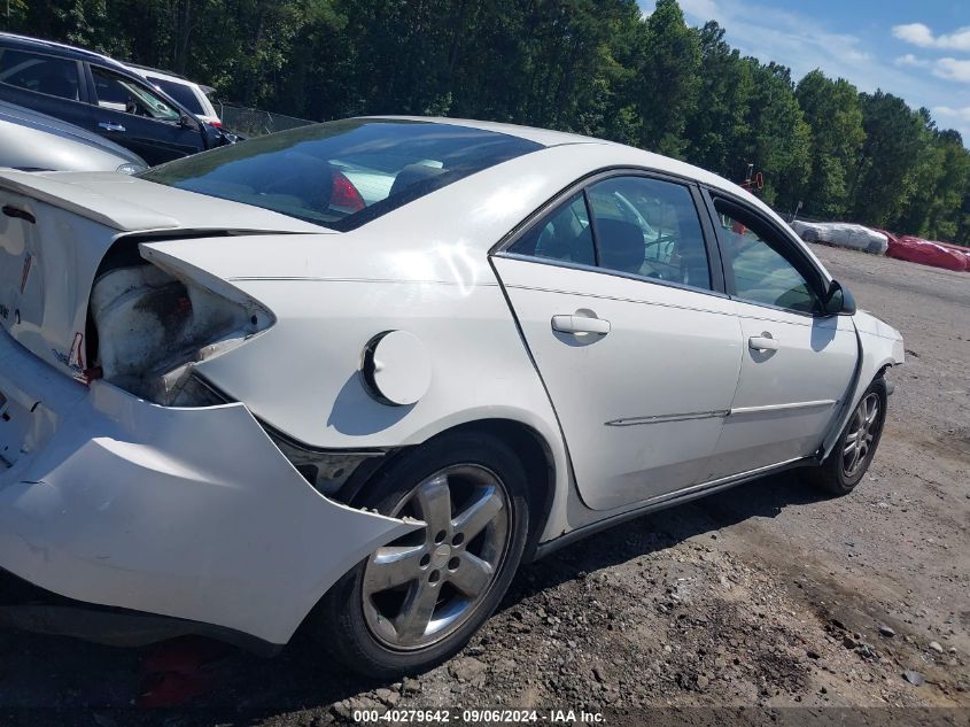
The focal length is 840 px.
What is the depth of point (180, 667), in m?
2.355
